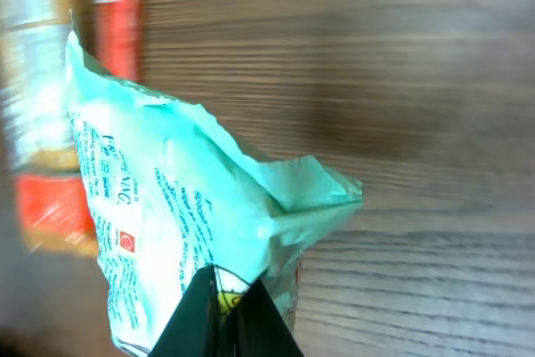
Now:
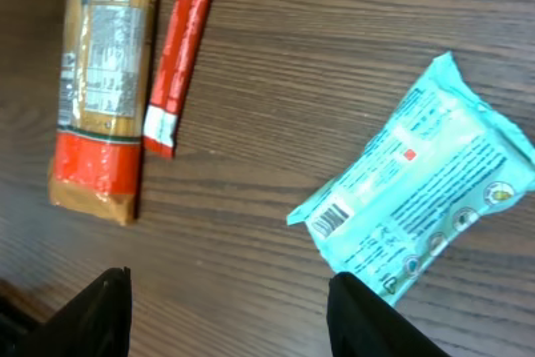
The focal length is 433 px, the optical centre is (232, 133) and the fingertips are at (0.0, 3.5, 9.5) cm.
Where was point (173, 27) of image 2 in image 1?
[110, 37]
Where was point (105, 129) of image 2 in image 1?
[60, 165]
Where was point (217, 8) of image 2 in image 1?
[153, 6]
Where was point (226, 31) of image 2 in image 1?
[168, 30]
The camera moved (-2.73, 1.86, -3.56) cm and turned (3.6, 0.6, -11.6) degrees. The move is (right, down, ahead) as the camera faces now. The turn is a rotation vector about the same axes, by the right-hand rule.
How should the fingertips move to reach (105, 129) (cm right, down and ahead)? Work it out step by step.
Same point in image 1: (60, 165)
Lens distortion: small
Without the rotation = (60, 165) rotated by (-3.6, -0.6, 11.6) degrees = (48, 156)
Disparity in x = 48 - 105 = -57 px
Pixels from centre = 48 - 232 = -184 px
Depth = (focal length * move right - pixels from centre * move ahead) / disparity = (433 * (-2.73) - (-184) * (-3.56)) / (-57) = (-1182.09 - 655.04) / (-57) = -1837.13 / (-57) = 32.2 cm
Right of the camera = (x - centre x) * depth / focal length = (105 - 232) * 32.2 / 433 = -9.4 cm
Down from the camera = (y - centre y) * depth / focal length = (129 - 133) * 32.2 / 433 = -0.3 cm
Offset = (right, down, depth) - fingertips = (-9.4, -0.3, 32.2) - (0.0, 3.5, 9.5) = (-9.4, -3.8, 22.7) cm
Between the fingers? no
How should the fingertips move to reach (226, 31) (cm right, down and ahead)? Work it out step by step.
Same point in image 1: (168, 30)
Lens distortion: small
Without the rotation = (168, 30) rotated by (-3.6, -0.6, 11.6) degrees = (183, 47)
Disparity in x = 183 - 226 = -43 px
Pixels from centre = 183 - 232 = -49 px
Depth = (focal length * move right - pixels from centre * move ahead) / disparity = (433 * (-2.73) - (-49) * (-3.56)) / (-43) = (-1182.09 - 174.44) / (-43) = -1356.53 / (-43) = 31.5 cm
Right of the camera = (x - centre x) * depth / focal length = (226 - 232) * 31.5 / 433 = -0.4 cm
Down from the camera = (y - centre y) * depth / focal length = (31 - 133) * 31.5 / 433 = -7.4 cm
Offset = (right, down, depth) - fingertips = (-0.4, -7.4, 31.5) - (0.0, 3.5, 9.5) = (-0.4, -10.9, 22.0) cm
Between the fingers? no
